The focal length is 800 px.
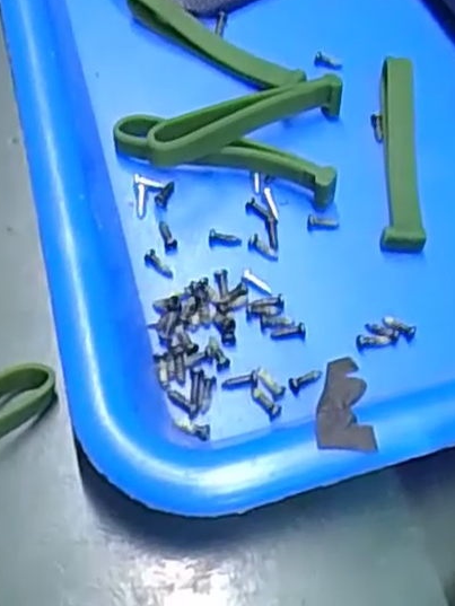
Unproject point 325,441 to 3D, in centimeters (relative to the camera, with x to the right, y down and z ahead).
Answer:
(2.0, 2.8, 16.6)

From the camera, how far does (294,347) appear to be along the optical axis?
204 millimetres

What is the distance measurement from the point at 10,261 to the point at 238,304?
63 millimetres

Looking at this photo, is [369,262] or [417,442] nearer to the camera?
[417,442]

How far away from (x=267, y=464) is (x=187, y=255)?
0.070 metres

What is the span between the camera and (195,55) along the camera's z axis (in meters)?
0.247

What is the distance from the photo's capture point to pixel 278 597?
0.591 feet

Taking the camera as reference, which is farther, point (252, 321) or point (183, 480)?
point (252, 321)

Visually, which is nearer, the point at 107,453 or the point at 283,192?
the point at 107,453

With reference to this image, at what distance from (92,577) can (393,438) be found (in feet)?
0.233

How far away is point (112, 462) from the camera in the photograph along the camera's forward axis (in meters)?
0.164

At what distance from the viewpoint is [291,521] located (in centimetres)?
18.7

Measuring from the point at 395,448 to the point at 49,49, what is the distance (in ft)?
0.454

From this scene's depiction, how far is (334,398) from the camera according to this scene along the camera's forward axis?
17.1 cm

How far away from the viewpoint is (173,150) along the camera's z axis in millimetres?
208

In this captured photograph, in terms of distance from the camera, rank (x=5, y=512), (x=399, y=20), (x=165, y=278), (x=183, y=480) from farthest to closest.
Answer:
(x=399, y=20) → (x=165, y=278) → (x=5, y=512) → (x=183, y=480)

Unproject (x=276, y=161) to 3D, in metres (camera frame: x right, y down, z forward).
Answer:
(0.014, -0.039, 0.219)

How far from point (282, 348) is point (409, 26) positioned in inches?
5.04

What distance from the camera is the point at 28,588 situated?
179 millimetres

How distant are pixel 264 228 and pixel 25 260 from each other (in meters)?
0.065

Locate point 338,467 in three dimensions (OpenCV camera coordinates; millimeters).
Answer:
(22, 33, 166)

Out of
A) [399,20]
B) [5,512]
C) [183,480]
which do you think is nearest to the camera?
[183,480]

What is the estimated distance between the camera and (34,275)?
0.699 ft
